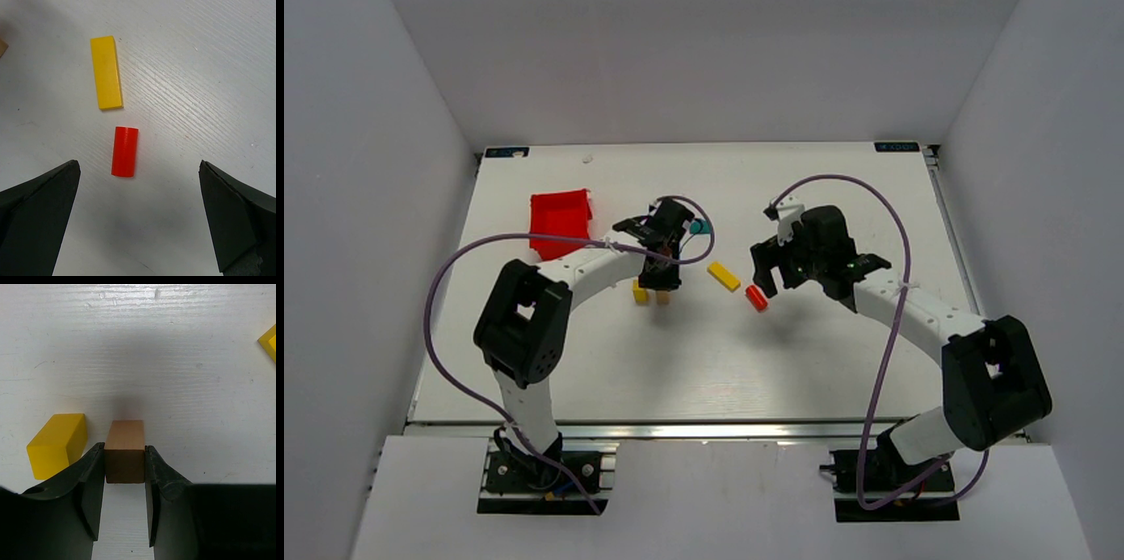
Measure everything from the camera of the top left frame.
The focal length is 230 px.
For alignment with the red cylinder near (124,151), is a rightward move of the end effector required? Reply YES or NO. NO
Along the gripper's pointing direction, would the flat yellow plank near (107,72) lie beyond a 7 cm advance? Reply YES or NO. YES
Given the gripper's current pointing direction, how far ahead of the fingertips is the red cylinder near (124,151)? 5.5 cm
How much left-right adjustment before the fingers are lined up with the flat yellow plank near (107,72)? 3.8 cm to the left
